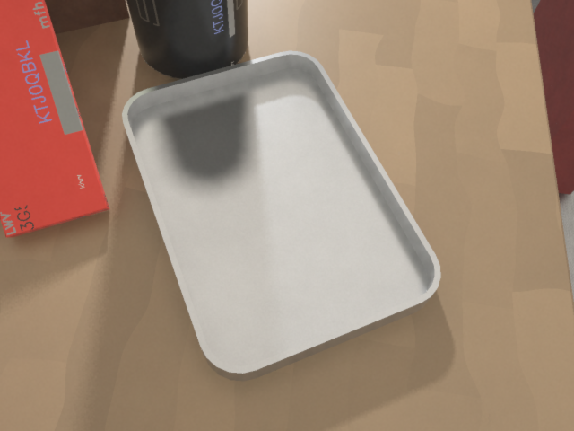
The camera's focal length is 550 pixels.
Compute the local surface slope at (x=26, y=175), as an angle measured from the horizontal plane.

29°

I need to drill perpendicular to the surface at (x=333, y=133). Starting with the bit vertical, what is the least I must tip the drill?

0°

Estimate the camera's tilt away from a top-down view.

30°

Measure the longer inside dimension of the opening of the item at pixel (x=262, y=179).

6.2 inches

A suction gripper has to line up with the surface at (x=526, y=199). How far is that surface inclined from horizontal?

0°

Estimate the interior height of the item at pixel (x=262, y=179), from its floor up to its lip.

0.4 inches

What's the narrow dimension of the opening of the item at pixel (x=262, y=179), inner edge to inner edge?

4.3 inches

